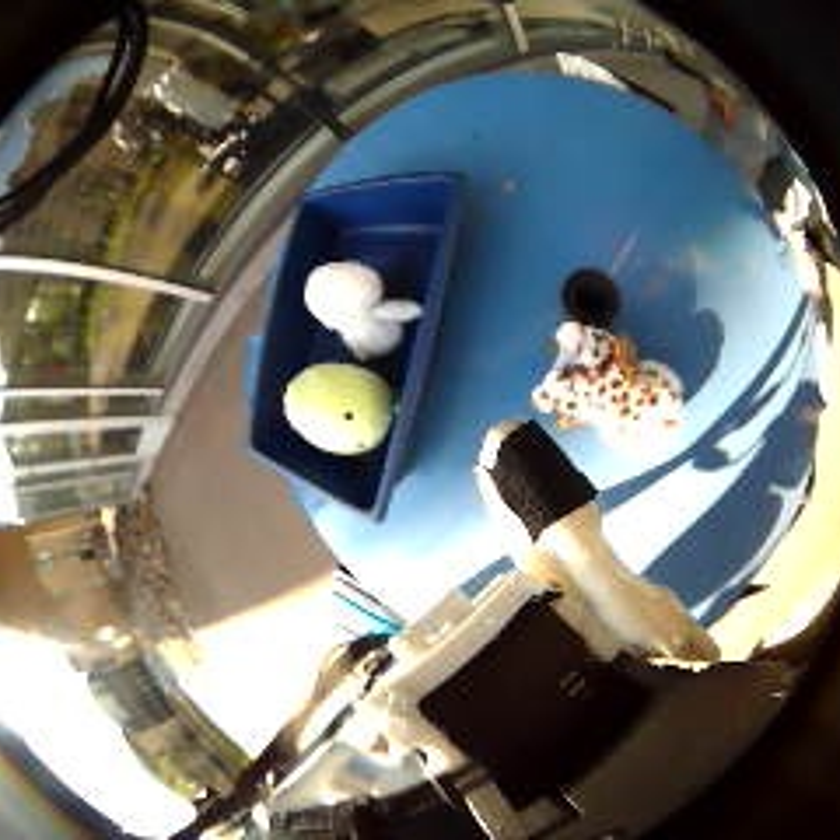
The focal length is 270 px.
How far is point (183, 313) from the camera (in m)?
1.57
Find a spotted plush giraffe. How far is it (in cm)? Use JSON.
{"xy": [610, 386], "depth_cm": 18.2}
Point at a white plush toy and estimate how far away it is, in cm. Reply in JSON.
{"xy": [358, 306], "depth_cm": 26.7}
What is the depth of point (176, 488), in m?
2.32
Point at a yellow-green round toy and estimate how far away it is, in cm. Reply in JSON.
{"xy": [337, 407], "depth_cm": 27.9}
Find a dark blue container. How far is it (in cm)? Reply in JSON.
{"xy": [425, 264], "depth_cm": 32.4}
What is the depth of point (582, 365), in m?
0.19
